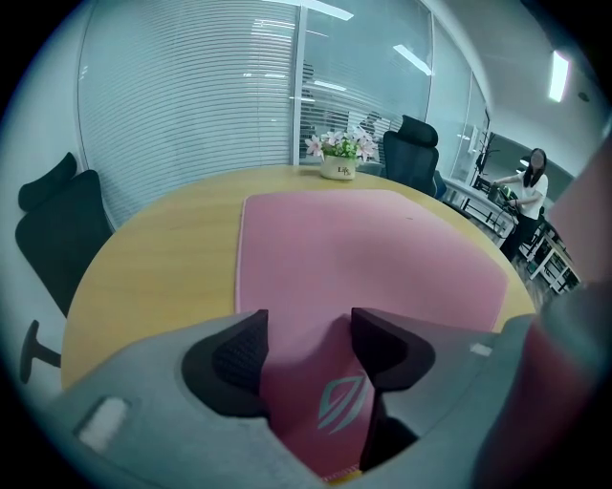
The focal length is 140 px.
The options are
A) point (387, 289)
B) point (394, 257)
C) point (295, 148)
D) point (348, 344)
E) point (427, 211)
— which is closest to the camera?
point (348, 344)

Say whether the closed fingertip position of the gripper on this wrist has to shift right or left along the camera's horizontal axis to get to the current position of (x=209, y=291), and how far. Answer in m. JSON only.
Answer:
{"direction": "left", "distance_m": 0.103}

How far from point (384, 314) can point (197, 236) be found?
0.247 meters

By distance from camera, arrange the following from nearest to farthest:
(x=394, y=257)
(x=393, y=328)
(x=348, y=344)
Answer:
(x=393, y=328) < (x=348, y=344) < (x=394, y=257)

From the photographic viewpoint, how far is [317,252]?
0.562 feet

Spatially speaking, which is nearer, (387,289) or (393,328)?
(393,328)

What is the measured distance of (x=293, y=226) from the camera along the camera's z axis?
0.706ft

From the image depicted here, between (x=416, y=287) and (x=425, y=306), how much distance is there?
2.4 centimetres

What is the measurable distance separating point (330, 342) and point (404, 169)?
3.844ft

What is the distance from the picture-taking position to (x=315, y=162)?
2.430ft

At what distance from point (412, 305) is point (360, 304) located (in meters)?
0.055

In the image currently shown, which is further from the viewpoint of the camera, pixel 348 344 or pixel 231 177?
pixel 231 177

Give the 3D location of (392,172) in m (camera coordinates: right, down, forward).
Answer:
(0.579, -0.476, 0.854)

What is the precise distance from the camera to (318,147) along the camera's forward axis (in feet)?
1.381

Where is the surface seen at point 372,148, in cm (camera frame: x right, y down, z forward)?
(19.8, -28.7, 37.8)

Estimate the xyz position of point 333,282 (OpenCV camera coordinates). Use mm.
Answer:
(25, 40, 138)

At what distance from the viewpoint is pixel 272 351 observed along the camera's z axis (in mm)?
91

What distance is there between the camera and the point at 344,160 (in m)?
0.436

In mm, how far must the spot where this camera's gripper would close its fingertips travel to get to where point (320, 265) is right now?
52

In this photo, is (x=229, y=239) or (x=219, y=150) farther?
(x=219, y=150)

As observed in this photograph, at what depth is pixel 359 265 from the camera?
157mm

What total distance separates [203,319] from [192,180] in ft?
2.324

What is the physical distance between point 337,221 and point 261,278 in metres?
0.153

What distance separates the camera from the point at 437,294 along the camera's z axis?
12.3 centimetres

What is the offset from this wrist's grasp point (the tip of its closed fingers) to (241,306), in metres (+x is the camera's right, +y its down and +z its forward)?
(-0.066, 0.003, 0.002)

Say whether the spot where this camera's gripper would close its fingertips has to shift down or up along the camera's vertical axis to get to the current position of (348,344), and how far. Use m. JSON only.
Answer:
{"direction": "down", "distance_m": 0.029}

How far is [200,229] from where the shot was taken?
0.203 metres
